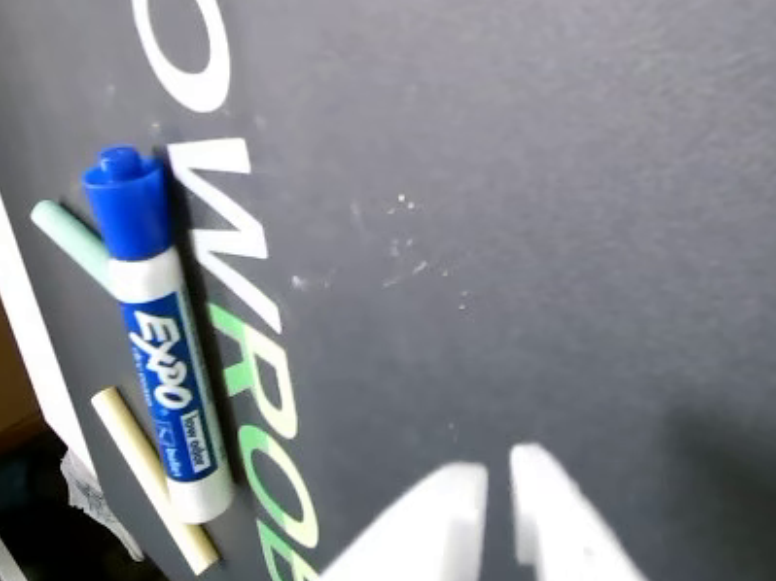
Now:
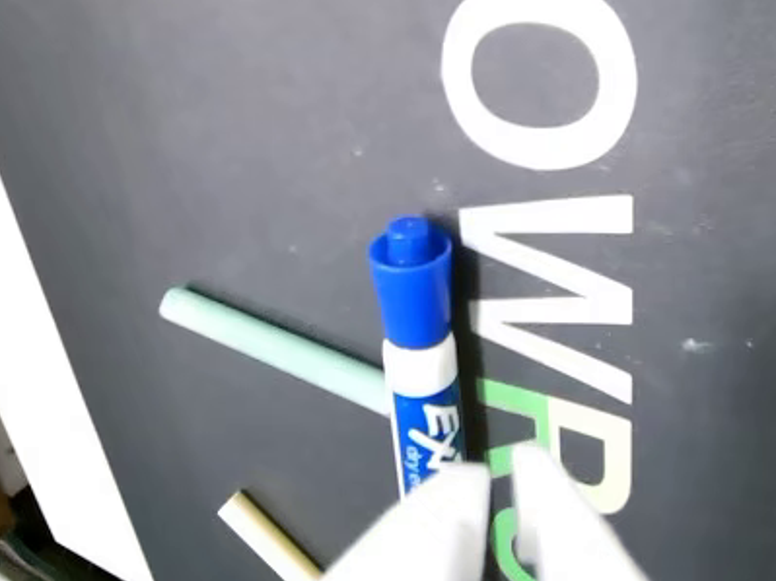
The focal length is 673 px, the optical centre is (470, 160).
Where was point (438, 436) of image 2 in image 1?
[153, 341]
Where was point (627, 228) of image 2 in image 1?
[247, 169]
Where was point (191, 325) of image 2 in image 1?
[47, 230]
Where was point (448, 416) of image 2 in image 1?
[162, 326]
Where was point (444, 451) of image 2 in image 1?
[161, 357]
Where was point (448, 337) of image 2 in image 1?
[160, 256]
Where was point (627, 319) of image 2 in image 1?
[264, 254]
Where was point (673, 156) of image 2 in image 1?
[258, 104]
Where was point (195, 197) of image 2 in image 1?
[48, 122]
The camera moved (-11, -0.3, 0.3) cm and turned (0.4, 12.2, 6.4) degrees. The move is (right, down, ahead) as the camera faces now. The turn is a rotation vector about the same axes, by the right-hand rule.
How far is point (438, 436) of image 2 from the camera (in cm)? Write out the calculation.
In image 1: (153, 341)
Lens distortion: small
Without the rotation = (153, 341) rotated by (-0.4, -12.2, -6.4) degrees = (-18, 419)
Parallax in x = -18 − 438 = -456 px
Pixels from centre = -18 − 470 = -488 px
Depth = (focal length × move right − pixels from centre × move ahead) / parallax = (673 × (-11) − (-488) × 0.3) / (-456) = (-7403 − (-146.4)) / (-456) = -7256.6 / (-456) = 15.9 cm
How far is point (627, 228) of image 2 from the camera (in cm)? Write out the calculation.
In image 1: (247, 169)
Lens distortion: small
Without the rotation = (247, 169) rotated by (-0.4, -12.2, -6.4) degrees = (76, 211)
Parallax in x = 76 − 627 = -551 px
Pixels from centre = 76 − 470 = -394 px
Depth = (focal length × move right − pixels from centre × move ahead) / parallax = (673 × (-11) − (-394) × 0.3) / (-551) = (-7403 − (-118.2)) / (-551) = -7284.8 / (-551) = 13.2 cm
